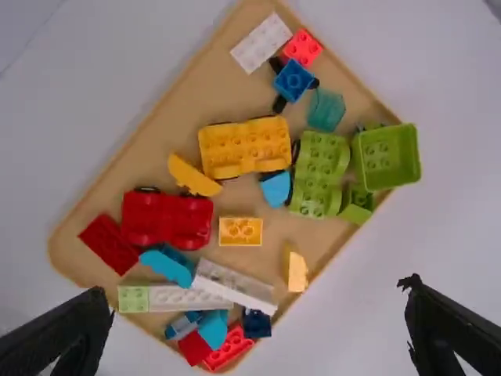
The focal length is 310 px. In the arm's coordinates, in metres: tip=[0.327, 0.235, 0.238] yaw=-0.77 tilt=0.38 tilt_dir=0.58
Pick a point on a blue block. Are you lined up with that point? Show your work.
Blue block: at (291, 82)
Going straight down, the gripper lands at: (239, 202)
Offset right in the picture ≈ 0.056 m
Offset up in the picture ≈ 0.128 m
Picture right, in the arm's axes = (cos(yaw), sin(yaw)) = (cos(-0.77), sin(-0.77)) = (0.718, -0.696)
Picture up, in the arm's axes = (-sin(yaw), cos(yaw)) = (0.696, 0.718)
Move = offset right × picture right + offset up × picture up = 0.056 × (0.718, -0.696) + 0.128 × (0.696, 0.718) = (0.129, 0.053) m
Target = tip + move = (0.327, 0.235) + (0.129, 0.053) = (0.456, 0.288) m
Length of the move = √(0.129² + 0.053²) = 0.139 m
Lined up (within 0.02 m)? 0.139 ≥ 0.02, so no
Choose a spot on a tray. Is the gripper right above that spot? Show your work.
Tray: at (213, 92)
Going straight down, the gripper lands at: (239, 202)
Offset right in the picture ≈ -0.026 m
Offset up in the picture ≈ 0.122 m
Picture right, in the arm's axes = (cos(yaw), sin(yaw)) = (cos(-0.77), sin(-0.77)) = (0.718, -0.696)
Picture up, in the arm's axes = (-sin(yaw), cos(yaw)) = (0.696, 0.718)
Move = offset right × picture right + offset up × picture up = -0.026 × (0.718, -0.696) + 0.122 × (0.696, 0.718) = (0.066, 0.106) m
Target = tip + move = (0.327, 0.235) + (0.066, 0.106) = (0.393, 0.341) m
Length of the move = √(0.066² + 0.106²) = 0.125 m
Lined up (within 0.02 m)? 0.125 ≥ 0.02, so no
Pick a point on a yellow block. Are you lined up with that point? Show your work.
Yellow block: at (189, 176)
Going straight down, the gripper lands at: (239, 202)
Offset right in the picture ≈ -0.052 m
Offset up in the picture ≈ 0.031 m
Picture right, in the arm's axes = (cos(yaw), sin(yaw)) = (cos(-0.77), sin(-0.77)) = (0.718, -0.696)
Picture up, in the arm's axes = (-sin(yaw), cos(yaw)) = (0.696, 0.718)
Move = offset right × picture right + offset up × picture up = -0.052 × (0.718, -0.696) + 0.031 × (0.696, 0.718) = (-0.016, 0.058) m
Target = tip + move = (0.327, 0.235) + (-0.016, 0.058) = (0.311, 0.293) m
Length of the move = √((-0.016)² + 0.058²) = 0.060 m
Lined up (within 0.02 m)? 0.060 ≥ 0.02, so no
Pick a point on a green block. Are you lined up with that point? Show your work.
Green block: at (385, 152)
Going straight down, the gripper lands at: (239, 202)
Offset right in the picture ≈ 0.161 m
Offset up in the picture ≈ 0.056 m
Picture right, in the arm's axes = (cos(yaw), sin(yaw)) = (cos(-0.77), sin(-0.77)) = (0.718, -0.696)
Picture up, in the arm's axes = (-sin(yaw), cos(yaw)) = (0.696, 0.718)
Move = offset right × picture right + offset up × picture up = 0.161 × (0.718, -0.696) + 0.056 × (0.696, 0.718) = (0.155, -0.072) m
Target = tip + move = (0.327, 0.235) + (0.155, -0.072) = (0.482, 0.163) m
Length of the move = √(0.155² + (-0.072)²) = 0.171 m
Lined up (within 0.02 m)? 0.171 ≥ 0.02, so no
